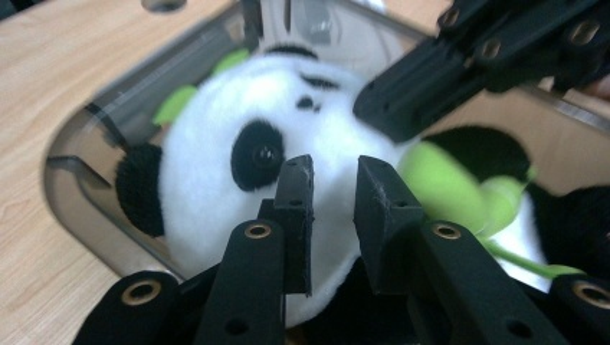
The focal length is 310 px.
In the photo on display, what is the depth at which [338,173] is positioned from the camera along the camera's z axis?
99mm

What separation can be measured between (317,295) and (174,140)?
0.253 feet

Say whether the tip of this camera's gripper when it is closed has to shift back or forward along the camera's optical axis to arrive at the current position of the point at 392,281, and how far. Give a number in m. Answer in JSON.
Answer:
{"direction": "back", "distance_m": 0.037}

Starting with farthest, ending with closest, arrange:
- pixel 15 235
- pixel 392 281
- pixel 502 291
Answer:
pixel 15 235
pixel 392 281
pixel 502 291

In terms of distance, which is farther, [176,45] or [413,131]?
[176,45]

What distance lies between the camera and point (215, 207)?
4.09 inches

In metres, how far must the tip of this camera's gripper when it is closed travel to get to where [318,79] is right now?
0.058

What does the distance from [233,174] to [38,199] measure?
208mm

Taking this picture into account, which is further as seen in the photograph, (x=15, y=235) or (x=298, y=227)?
(x=15, y=235)

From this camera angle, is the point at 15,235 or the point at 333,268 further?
the point at 15,235

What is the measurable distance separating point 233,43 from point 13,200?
0.670ft

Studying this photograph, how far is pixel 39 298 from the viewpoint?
0.194 meters

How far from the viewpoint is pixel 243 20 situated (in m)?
0.156

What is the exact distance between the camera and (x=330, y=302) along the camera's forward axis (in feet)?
0.335

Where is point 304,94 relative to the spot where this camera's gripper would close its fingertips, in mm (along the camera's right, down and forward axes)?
(-10, -37, 4)

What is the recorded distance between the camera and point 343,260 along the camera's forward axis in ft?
0.322

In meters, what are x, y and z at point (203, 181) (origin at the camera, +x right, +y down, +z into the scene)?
(-0.035, 0.003, 0.107)

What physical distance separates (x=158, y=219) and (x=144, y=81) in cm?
5.7

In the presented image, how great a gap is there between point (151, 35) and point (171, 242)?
0.294 meters

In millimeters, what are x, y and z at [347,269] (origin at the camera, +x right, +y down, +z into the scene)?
(14, 31, 99)

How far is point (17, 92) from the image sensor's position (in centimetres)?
26.9

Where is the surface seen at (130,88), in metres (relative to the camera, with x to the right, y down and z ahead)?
(-0.068, -0.033, 0.121)

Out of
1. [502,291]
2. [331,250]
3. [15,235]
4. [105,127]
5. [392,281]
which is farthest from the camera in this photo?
[15,235]

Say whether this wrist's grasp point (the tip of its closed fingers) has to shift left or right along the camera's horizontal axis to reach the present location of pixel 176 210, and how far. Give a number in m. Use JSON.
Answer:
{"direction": "left", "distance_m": 0.054}

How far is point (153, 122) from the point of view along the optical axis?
133mm

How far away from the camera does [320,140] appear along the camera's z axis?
0.104 metres

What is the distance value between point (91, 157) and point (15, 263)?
157mm
